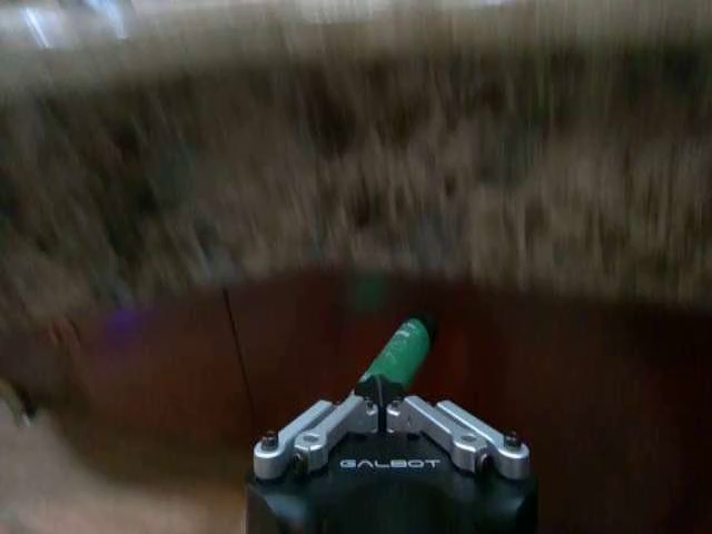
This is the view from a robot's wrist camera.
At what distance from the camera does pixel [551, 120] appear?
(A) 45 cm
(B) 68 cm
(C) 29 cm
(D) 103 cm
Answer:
C
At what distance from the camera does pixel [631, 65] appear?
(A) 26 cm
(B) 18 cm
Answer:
A
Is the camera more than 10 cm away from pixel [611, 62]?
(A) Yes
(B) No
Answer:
A
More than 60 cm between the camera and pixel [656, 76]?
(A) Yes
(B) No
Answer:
B
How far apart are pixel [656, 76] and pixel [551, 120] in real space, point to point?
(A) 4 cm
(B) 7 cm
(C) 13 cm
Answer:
B
